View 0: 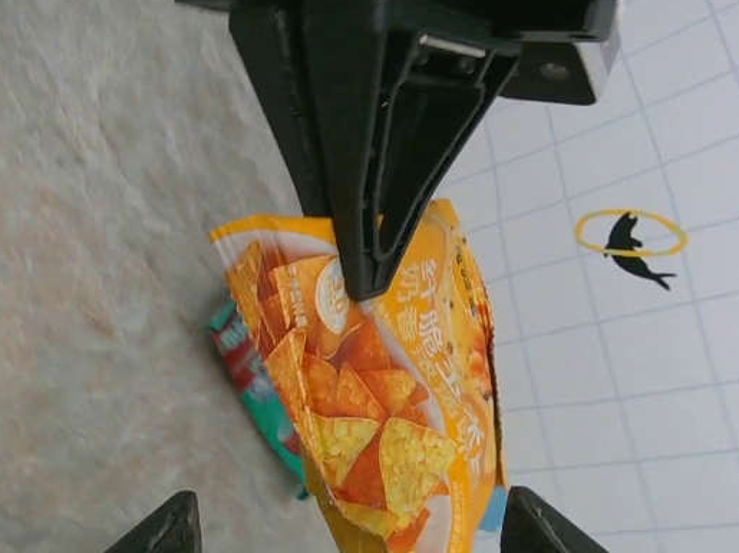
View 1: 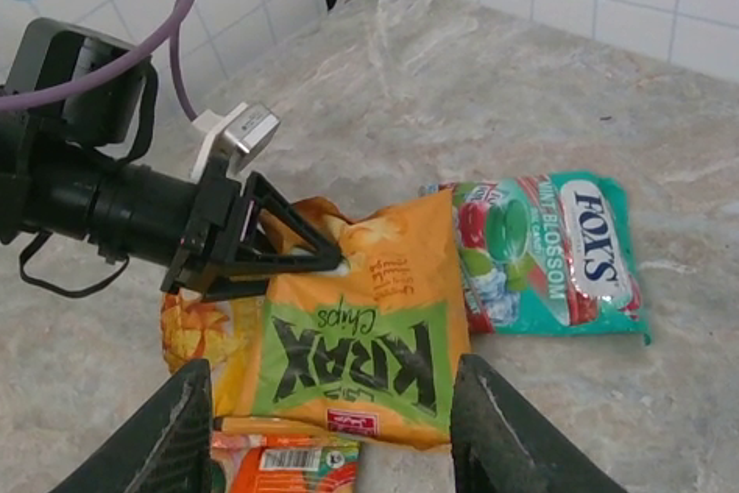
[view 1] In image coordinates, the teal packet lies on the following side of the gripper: right.
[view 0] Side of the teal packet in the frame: left.
